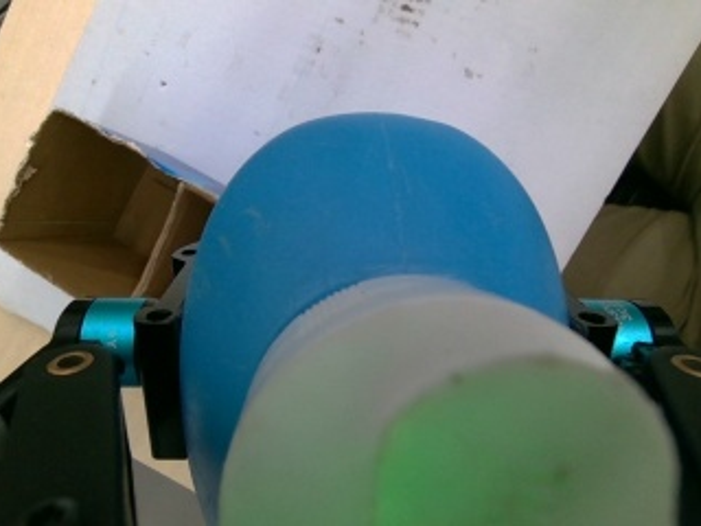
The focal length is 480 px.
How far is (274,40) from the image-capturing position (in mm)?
433

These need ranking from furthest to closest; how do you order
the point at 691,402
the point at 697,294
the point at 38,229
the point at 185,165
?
the point at 697,294, the point at 185,165, the point at 38,229, the point at 691,402

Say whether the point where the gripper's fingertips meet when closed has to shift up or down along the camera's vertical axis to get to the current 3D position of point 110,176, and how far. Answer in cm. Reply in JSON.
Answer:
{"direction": "up", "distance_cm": 8.0}

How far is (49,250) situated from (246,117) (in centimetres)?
21.0

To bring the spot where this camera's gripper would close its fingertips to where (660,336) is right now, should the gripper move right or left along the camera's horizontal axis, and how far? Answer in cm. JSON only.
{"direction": "right", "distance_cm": 6.5}

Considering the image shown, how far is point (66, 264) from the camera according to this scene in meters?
0.319

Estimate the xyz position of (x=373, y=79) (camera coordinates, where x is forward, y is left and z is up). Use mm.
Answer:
(437, -20, 168)

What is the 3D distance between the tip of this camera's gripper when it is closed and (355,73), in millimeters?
370

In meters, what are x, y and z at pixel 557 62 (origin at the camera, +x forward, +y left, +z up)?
(0.436, -0.183, 0.178)

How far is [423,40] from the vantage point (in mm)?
434

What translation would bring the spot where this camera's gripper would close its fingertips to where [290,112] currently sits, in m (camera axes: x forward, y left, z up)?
(0.326, 0.058, 0.147)

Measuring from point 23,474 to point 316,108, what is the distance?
1.370 feet

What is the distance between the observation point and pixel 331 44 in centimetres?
43.4

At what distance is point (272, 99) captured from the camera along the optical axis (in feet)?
1.437

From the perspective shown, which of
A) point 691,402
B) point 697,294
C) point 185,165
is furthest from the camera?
point 697,294

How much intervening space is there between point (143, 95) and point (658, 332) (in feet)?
1.501

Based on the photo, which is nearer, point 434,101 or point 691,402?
point 691,402

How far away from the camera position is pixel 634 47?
0.435 metres

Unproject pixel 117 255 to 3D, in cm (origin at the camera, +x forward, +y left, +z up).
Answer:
(39.9, 20.5, 0.7)

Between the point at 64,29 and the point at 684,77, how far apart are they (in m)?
0.668

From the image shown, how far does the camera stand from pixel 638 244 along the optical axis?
59.3cm

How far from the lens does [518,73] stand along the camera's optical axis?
437 millimetres

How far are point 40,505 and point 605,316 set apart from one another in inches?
4.32

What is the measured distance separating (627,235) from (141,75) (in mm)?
578

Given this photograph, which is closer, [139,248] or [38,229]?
[38,229]

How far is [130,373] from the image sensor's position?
96mm
